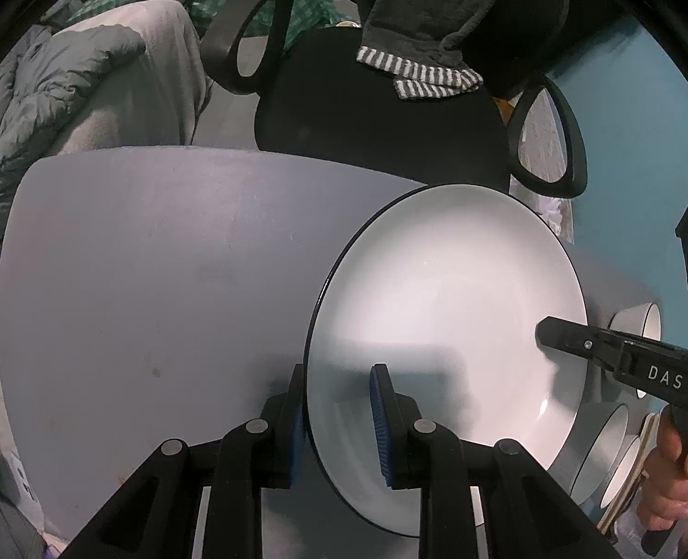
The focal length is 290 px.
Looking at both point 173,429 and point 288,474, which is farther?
point 173,429

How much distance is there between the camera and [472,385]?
143 mm

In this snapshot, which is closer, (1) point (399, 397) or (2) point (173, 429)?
(1) point (399, 397)

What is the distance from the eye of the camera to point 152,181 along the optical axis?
0.139m

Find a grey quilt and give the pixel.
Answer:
[38,139]

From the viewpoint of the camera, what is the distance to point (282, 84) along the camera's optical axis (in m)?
0.384

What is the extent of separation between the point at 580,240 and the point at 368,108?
0.620 m

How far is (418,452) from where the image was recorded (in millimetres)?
69

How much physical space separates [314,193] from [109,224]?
13.2cm

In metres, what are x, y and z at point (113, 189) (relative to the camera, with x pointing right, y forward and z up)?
(-0.146, 0.133, 0.061)

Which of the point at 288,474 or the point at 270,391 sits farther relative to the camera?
the point at 270,391

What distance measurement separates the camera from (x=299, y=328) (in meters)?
0.154

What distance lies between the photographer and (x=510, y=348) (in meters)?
0.151

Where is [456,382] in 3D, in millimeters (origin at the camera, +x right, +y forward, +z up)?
(62, 141, -55)

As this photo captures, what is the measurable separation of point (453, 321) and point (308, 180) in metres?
0.114

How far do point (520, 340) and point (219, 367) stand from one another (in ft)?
0.598

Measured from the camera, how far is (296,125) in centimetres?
38.8

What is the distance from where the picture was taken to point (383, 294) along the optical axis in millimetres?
135
